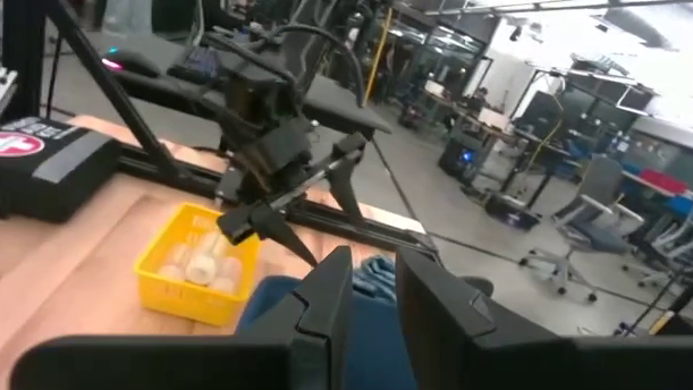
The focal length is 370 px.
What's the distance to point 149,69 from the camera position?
86.3 cm or so.
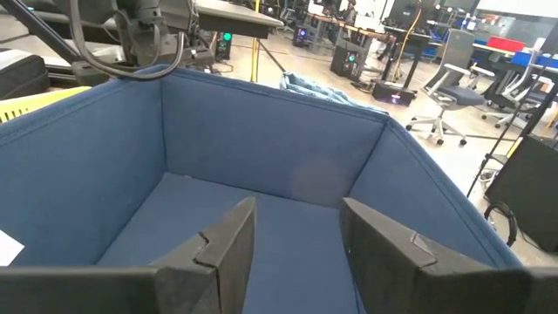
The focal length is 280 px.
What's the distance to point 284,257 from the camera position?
28.7 cm or so.
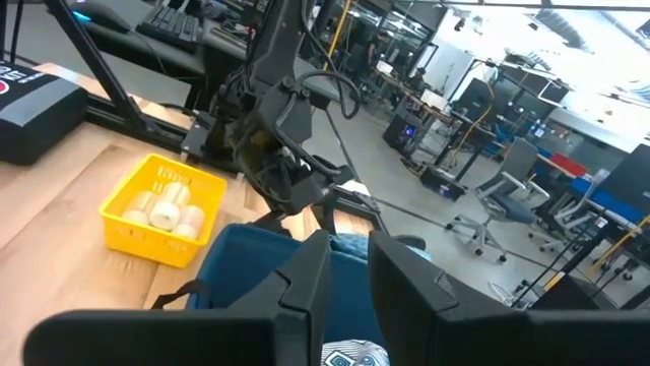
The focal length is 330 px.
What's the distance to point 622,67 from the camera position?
411.4 cm or so.
